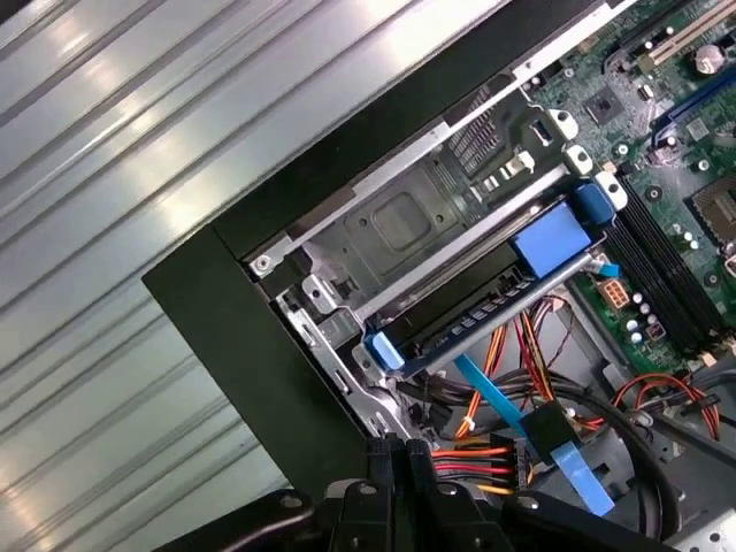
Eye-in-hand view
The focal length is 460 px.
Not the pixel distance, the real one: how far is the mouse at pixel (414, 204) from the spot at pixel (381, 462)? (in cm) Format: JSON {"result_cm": null}
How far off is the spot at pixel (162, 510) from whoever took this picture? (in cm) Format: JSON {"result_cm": 36.1}
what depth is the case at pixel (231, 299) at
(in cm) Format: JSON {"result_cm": 17.6}
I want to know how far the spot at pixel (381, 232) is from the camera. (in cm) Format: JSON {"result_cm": 34.5}
